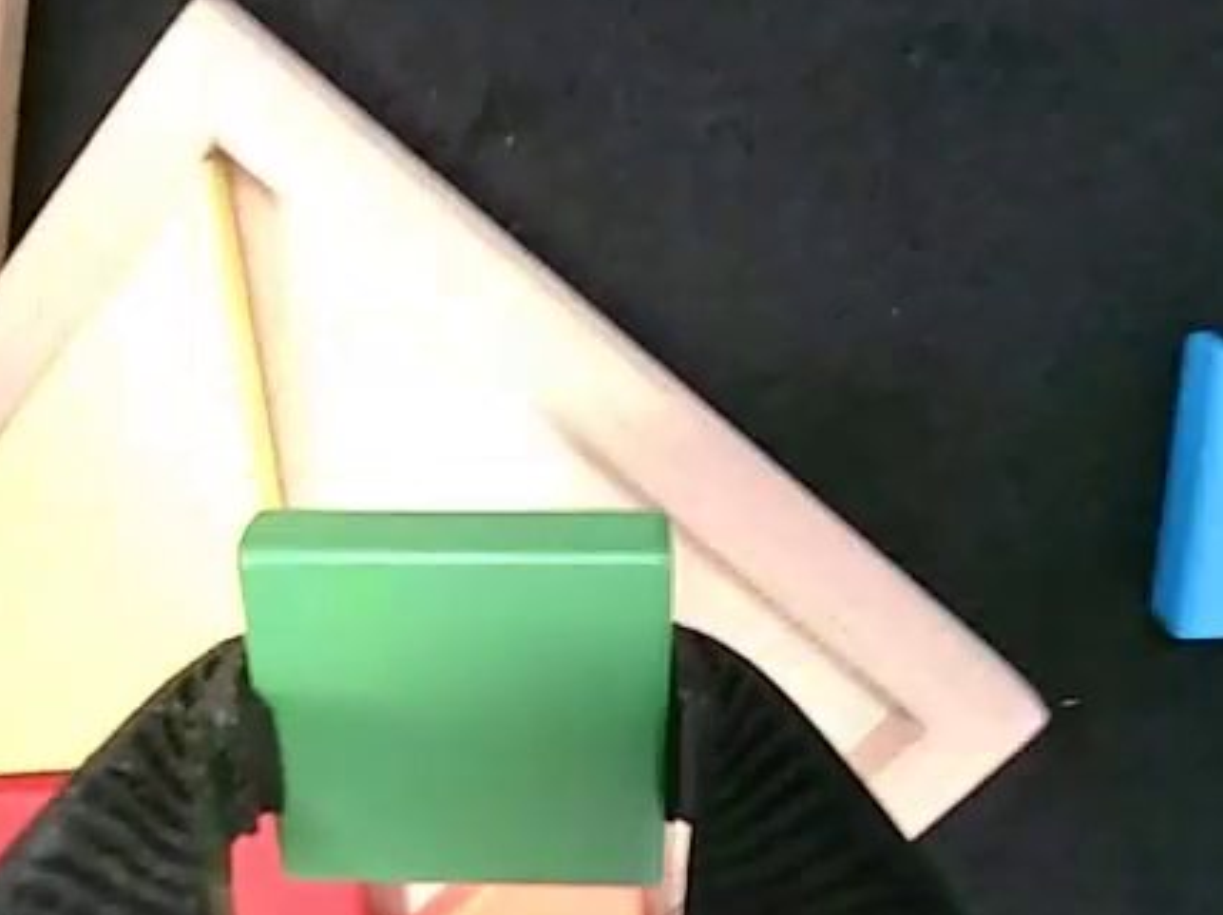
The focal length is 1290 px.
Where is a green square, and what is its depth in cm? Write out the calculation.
Pixel: (460, 674)
Edge pixels: (259, 695), (664, 698)
Size in the image = √((664 − 259)² + (698 − 695)²) = 405 px
Actual size ≈ 3.7 cm
Distance = focal length × actual size / size in the image = 1290 × 3.7 / 405 = 11.8 cm
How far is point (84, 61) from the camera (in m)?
0.13
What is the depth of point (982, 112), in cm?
13.5
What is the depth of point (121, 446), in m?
0.15
